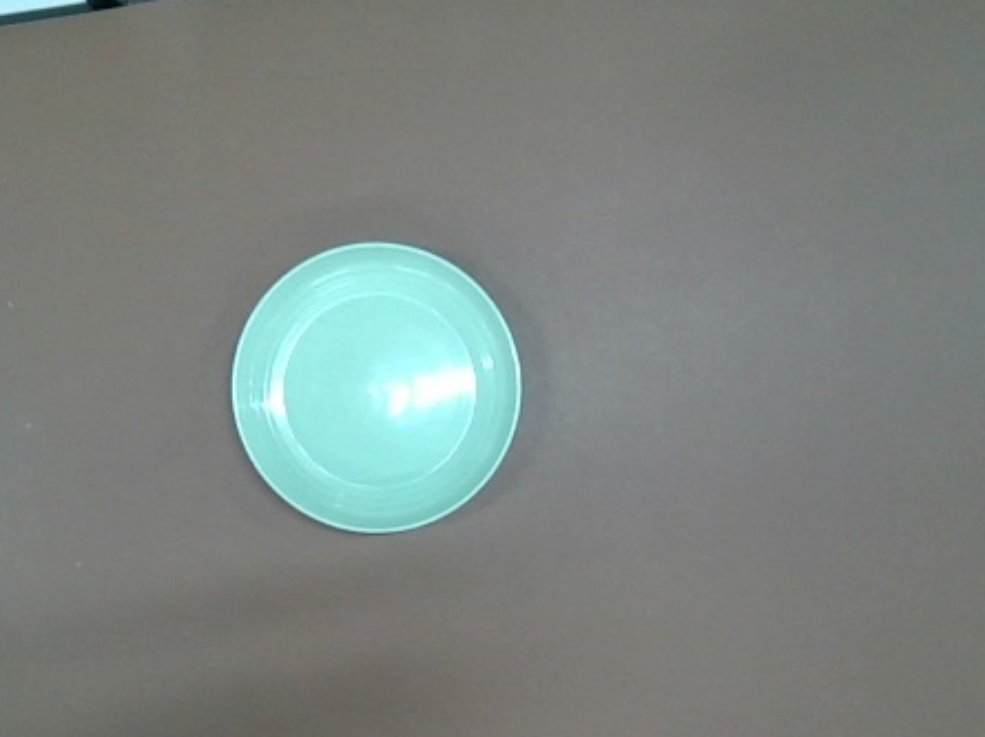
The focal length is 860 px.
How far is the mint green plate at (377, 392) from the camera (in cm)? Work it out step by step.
Actual span ≈ 19.7 cm
Edges: (376, 244), (376, 532)
Span in pixels = 532 − 244 = 288 px
Depth = focal length × actual span / span in pixels = 860 × 19.7 / 288 = 58.8 cm
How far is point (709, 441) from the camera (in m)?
0.611
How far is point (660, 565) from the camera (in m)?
0.614
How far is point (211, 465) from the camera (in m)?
0.611
